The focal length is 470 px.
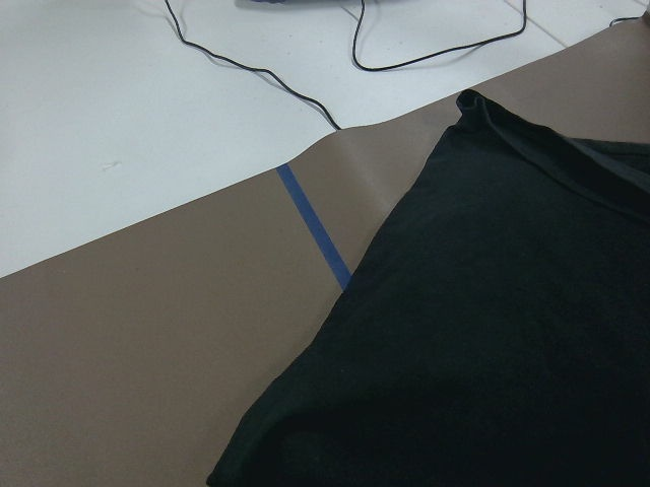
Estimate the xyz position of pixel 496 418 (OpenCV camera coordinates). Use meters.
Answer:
(0.086, 0.087, 0.238)

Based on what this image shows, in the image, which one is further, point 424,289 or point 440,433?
point 424,289

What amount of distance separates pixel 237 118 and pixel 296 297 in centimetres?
33.0

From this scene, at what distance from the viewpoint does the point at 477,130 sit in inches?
14.19

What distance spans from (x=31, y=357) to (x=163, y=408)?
0.101 meters

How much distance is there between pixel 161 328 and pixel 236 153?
275 millimetres

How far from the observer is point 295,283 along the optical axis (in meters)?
0.319

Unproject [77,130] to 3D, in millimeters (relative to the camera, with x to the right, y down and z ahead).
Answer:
(-305, -143, 581)

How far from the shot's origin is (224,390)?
0.284 meters

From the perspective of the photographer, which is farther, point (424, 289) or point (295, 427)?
point (424, 289)

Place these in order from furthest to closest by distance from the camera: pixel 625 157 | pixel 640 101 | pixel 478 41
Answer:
pixel 478 41
pixel 640 101
pixel 625 157

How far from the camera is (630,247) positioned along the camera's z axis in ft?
0.961

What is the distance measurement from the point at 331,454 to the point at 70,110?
0.570 metres

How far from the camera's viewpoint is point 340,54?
0.619 m

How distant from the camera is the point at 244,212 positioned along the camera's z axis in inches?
13.99

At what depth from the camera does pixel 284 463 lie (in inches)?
9.03

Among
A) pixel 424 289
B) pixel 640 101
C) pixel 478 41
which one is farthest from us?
pixel 478 41

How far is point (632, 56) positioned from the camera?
408mm

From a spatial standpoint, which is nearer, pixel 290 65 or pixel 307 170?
pixel 307 170

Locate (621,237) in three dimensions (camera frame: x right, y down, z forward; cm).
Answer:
(18.7, -0.5, 29.7)

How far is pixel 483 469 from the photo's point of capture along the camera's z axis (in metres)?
0.226

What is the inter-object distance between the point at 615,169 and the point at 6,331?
42.5cm

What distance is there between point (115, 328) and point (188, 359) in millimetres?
58
